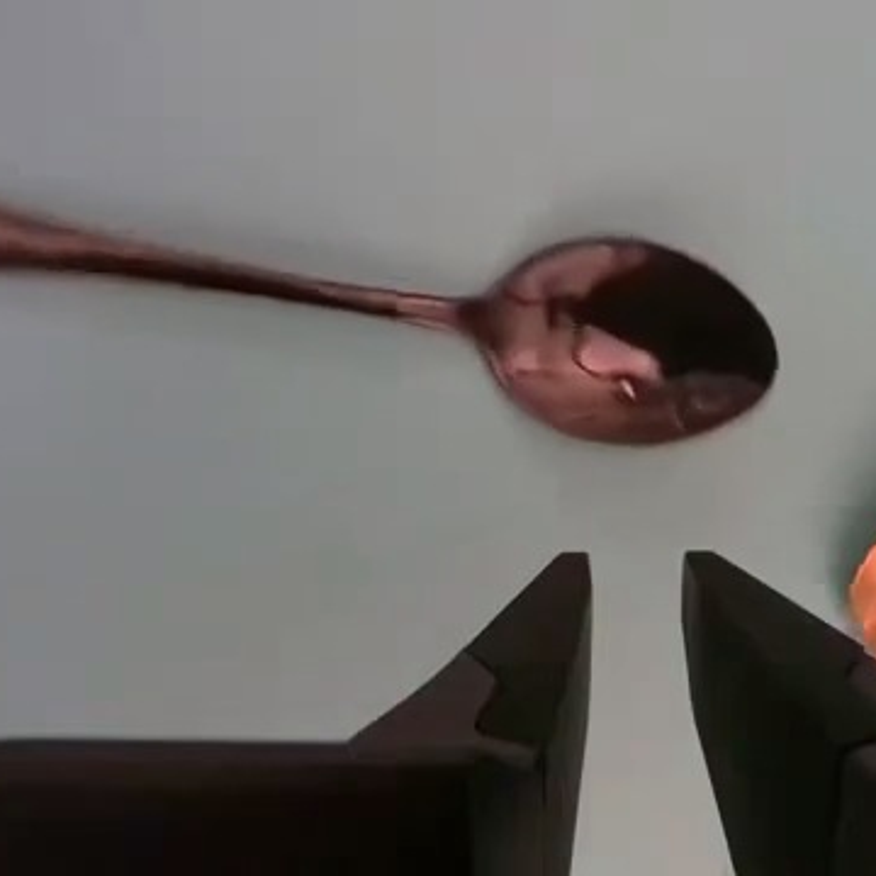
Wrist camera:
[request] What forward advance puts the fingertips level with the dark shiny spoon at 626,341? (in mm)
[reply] Still 37 mm.
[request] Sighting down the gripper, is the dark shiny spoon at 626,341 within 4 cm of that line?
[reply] Yep
